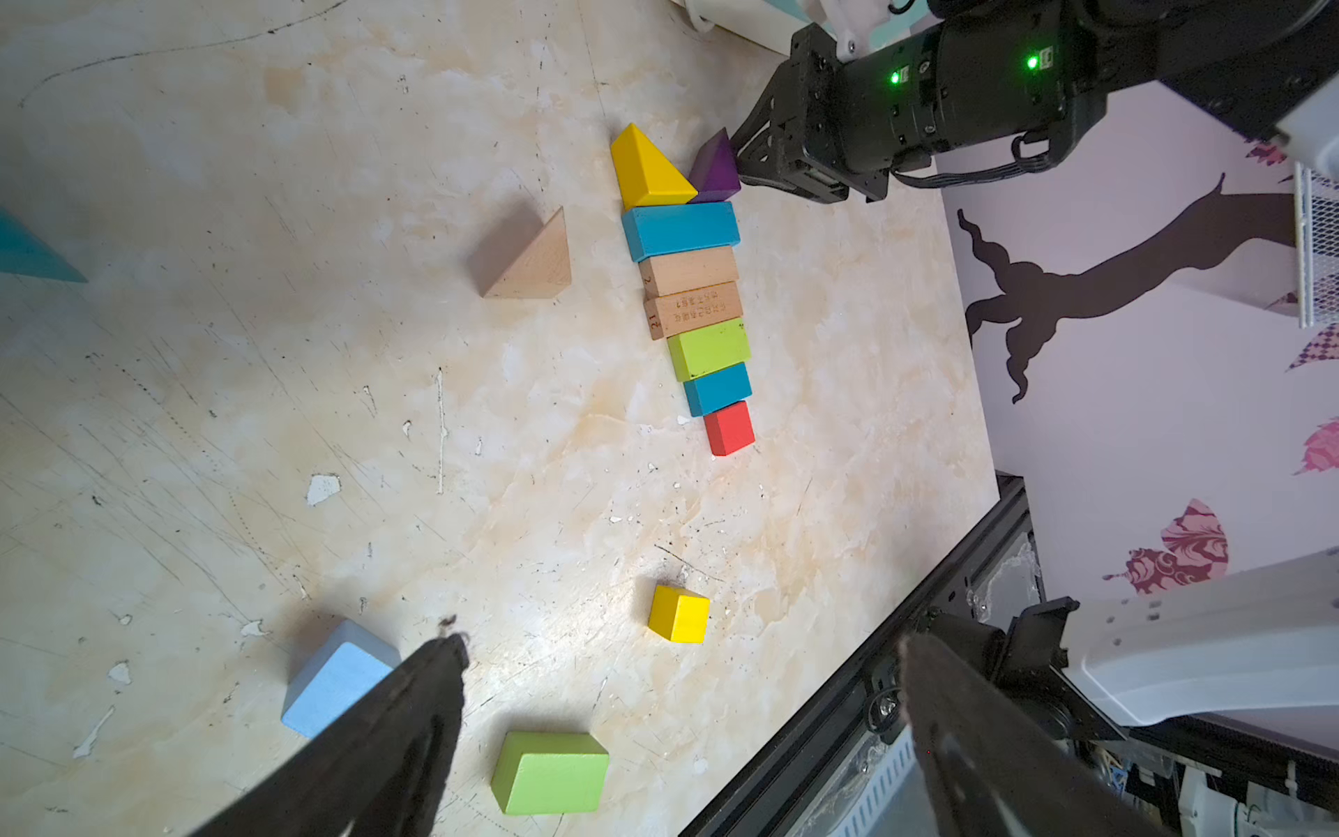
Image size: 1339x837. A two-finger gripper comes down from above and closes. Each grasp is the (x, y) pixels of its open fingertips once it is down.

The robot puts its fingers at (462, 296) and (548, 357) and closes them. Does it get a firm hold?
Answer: No

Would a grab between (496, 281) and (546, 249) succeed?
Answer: No

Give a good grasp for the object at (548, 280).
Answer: [[500, 241], [568, 309]]

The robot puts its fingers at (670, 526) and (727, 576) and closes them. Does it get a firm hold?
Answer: No

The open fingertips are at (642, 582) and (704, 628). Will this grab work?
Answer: Yes

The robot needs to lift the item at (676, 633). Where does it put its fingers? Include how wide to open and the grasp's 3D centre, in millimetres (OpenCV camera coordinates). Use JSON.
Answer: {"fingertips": [[654, 656], [676, 564]], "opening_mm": 52, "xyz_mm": [-5, 123, 295]}

